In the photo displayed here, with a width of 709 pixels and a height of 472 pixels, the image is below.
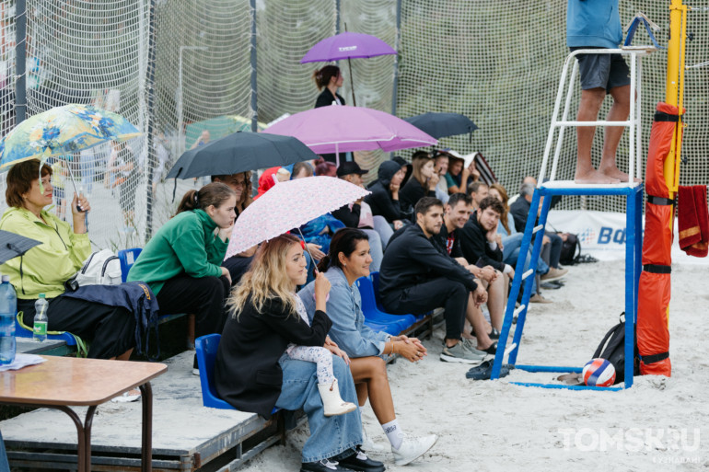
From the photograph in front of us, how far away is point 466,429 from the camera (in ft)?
34.1

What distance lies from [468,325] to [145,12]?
13.0ft

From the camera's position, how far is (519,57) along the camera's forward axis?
29.3m

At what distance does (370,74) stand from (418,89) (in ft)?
8.11

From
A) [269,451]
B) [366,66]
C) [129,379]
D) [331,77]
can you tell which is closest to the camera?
[129,379]

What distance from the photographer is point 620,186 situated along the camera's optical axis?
1167 cm

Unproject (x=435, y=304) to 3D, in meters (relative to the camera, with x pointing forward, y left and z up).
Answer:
(14.05, -0.67, -0.57)

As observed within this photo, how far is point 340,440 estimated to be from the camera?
8422 millimetres

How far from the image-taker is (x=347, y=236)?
1002cm

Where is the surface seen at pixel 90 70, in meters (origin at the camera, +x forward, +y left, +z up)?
(13.36, 2.08, 1.31)

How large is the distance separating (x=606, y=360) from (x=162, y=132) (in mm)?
4896

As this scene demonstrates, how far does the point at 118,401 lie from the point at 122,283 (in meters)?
0.90

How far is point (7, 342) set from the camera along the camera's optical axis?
21.8 ft

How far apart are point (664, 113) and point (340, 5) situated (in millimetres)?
12336

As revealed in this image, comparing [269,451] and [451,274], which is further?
[451,274]

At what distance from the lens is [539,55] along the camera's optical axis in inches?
1145

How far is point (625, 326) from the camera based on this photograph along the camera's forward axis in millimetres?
11859

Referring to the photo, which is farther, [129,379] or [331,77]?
[331,77]

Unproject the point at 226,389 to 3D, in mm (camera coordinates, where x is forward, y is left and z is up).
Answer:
(8703, 656, -791)

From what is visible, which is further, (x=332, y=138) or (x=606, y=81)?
(x=332, y=138)

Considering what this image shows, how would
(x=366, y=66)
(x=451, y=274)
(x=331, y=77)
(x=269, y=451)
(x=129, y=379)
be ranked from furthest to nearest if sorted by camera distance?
1. (x=366, y=66)
2. (x=331, y=77)
3. (x=451, y=274)
4. (x=269, y=451)
5. (x=129, y=379)

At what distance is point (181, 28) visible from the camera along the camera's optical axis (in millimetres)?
16312

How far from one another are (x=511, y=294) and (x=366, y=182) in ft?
43.8
